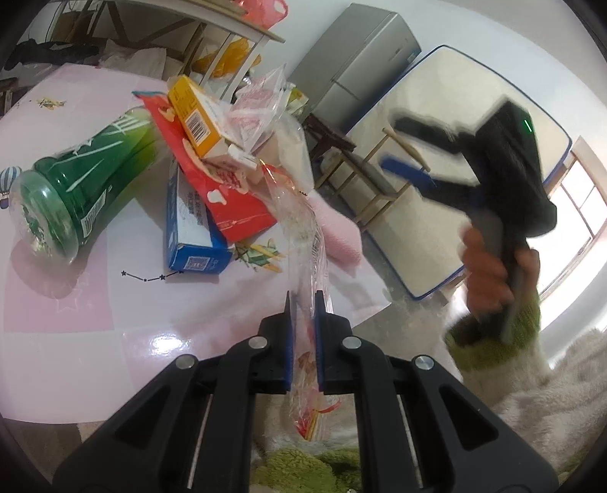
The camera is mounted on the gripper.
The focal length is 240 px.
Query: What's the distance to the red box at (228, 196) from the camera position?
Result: 19.8 cm
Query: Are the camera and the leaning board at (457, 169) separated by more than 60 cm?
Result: yes
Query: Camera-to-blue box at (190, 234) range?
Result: 15.0 cm
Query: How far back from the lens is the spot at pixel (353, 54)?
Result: 133.9 cm
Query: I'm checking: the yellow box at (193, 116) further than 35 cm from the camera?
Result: no
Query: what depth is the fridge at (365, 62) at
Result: 139.5 cm
